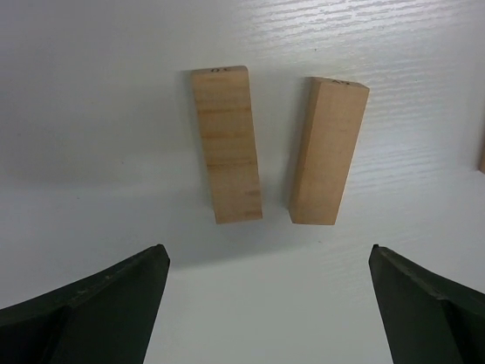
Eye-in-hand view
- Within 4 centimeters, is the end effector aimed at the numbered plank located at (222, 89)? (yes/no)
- No
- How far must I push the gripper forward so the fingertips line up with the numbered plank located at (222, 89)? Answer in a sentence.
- The along-axis distance from the fingertips to the numbered plank located at (222, 89) works out to 51 millimeters.
